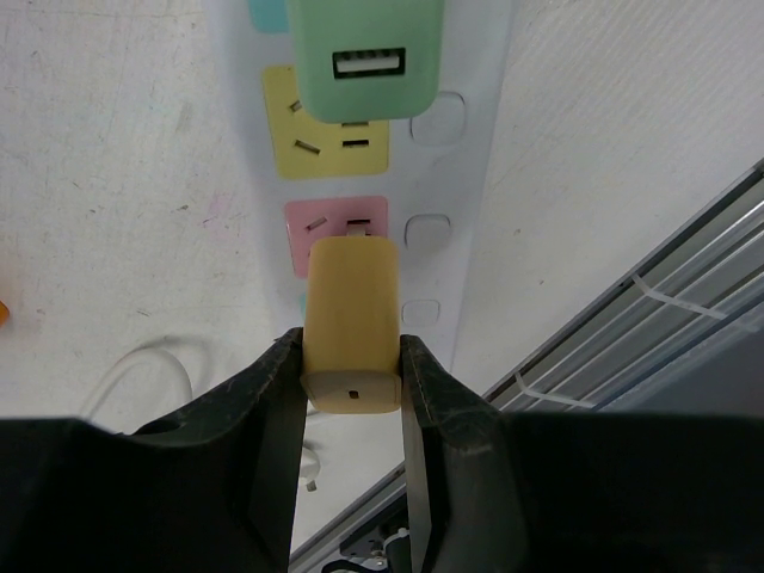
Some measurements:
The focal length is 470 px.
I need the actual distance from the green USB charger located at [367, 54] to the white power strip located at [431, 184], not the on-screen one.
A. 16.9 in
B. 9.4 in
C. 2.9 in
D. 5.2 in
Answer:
C
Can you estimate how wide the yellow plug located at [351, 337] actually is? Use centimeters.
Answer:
2.6 cm
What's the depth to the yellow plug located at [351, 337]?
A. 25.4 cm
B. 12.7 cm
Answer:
B
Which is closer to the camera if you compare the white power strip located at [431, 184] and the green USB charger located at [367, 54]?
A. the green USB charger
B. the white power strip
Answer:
A
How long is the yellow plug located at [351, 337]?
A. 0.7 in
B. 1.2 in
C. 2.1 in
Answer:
C
